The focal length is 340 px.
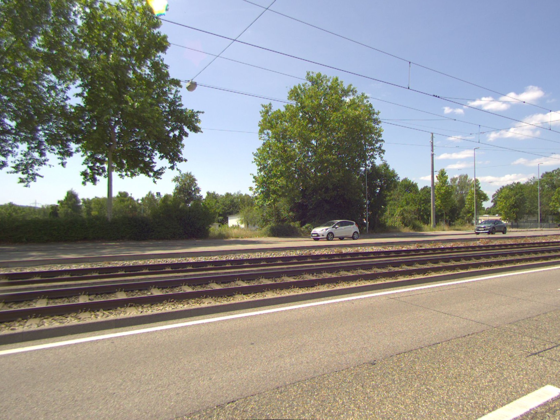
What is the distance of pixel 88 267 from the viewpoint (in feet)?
31.6

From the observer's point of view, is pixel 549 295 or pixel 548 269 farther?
pixel 548 269

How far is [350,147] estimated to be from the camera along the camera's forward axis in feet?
98.3

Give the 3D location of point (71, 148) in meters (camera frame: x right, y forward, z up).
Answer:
(-15.18, 25.09, 4.33)

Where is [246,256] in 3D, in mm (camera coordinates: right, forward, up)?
(-1181, 12118, -1573)

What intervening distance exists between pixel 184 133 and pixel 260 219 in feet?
46.4

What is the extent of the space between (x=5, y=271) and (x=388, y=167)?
35523 millimetres

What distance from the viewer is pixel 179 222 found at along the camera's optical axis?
82.9 feet

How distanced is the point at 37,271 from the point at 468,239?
2179 cm

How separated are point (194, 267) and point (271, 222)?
20.6m

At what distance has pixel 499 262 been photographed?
1170 centimetres

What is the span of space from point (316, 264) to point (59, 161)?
22.8 m

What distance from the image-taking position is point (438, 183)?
1903 inches

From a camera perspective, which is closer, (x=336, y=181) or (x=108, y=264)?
(x=108, y=264)

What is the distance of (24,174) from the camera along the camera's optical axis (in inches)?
873

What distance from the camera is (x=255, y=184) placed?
30.5 metres

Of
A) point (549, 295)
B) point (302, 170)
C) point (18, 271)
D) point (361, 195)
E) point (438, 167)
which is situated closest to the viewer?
point (549, 295)

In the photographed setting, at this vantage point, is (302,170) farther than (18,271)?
Yes

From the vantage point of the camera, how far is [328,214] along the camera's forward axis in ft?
109

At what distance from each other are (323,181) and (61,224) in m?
21.4

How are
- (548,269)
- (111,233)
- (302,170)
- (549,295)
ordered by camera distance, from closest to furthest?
(549,295) → (548,269) → (111,233) → (302,170)

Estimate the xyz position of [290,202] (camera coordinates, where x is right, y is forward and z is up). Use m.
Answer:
(1.09, 35.99, 0.79)

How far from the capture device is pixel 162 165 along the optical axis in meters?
27.0
